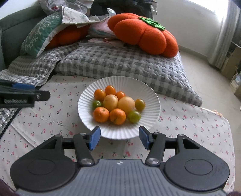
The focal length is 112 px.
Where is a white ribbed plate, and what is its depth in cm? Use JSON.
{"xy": [150, 96], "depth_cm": 30.9}
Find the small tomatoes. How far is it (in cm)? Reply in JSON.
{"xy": [134, 116], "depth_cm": 25.5}
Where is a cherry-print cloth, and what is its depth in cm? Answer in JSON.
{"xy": [188, 120], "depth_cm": 30.5}
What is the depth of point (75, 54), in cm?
41.8
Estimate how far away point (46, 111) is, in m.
0.304
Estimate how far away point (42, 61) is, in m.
0.396
